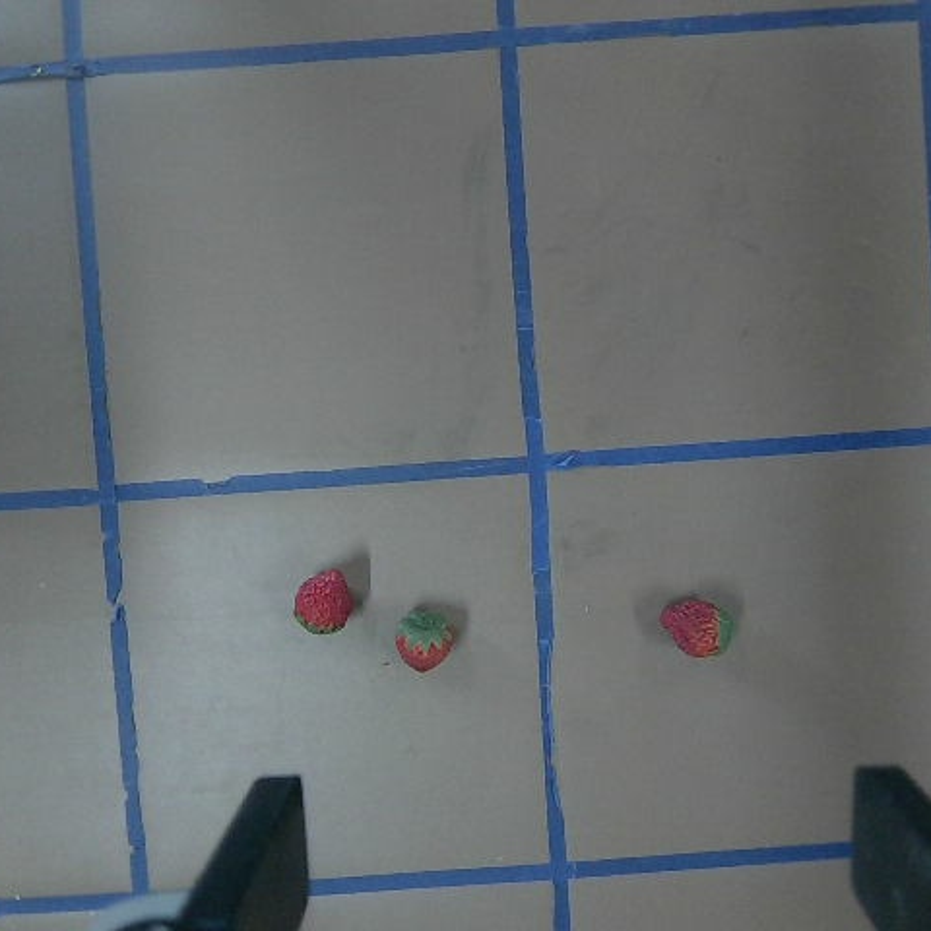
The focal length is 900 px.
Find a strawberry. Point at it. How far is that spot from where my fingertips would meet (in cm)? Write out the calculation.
Where the fingertips would meet: pixel (573, 792), depth: about 16.0 cm
Strawberry: pixel (427, 639), depth: about 48.9 cm
Ahead = object depth - fingertip depth = 48.9 - 16.0 = 32.9 cm
Right of the fingertips: about -5.4 cm
Down from the fingertips: about 3.5 cm
Total distance = sqrt(ahead^2 + right^2 + down^2) = sqrt(32.9^2 + (-5.4)^2 + 3.5^2) = 33.5 cm
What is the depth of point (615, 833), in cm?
52.2
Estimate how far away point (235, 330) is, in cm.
50.6
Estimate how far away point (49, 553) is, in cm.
51.0
